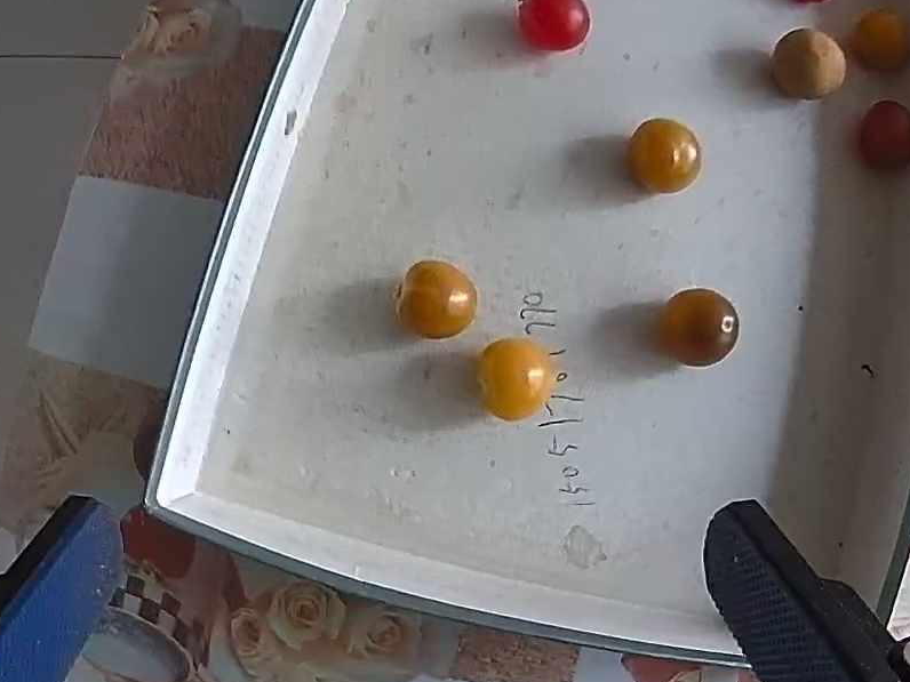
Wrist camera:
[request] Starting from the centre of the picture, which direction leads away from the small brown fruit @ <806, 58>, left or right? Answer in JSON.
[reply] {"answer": "left"}
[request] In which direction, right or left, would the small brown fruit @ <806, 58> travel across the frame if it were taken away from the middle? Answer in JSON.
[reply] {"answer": "right"}
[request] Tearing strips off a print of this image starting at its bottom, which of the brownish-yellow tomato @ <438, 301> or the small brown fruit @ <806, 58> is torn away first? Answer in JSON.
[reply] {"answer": "the brownish-yellow tomato"}
